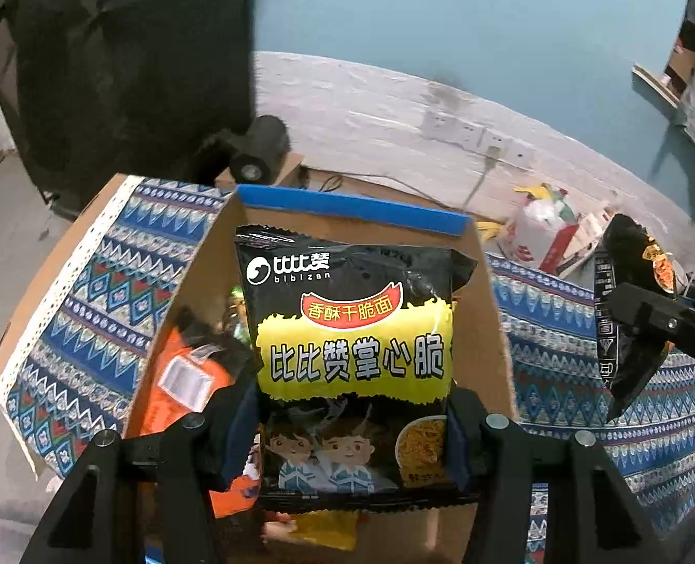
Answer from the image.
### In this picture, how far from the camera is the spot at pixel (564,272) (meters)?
The depth is 0.861 meters.

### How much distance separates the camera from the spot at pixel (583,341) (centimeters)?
The camera is 35.0 centimeters from the spot at pixel (583,341).

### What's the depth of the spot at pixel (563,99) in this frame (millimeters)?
It's about 591 millimeters away.

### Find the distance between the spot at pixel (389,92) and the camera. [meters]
Looks like 0.735 meters.

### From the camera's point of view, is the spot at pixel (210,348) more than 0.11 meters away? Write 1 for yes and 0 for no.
1

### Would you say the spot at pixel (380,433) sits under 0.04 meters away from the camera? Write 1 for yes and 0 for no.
0

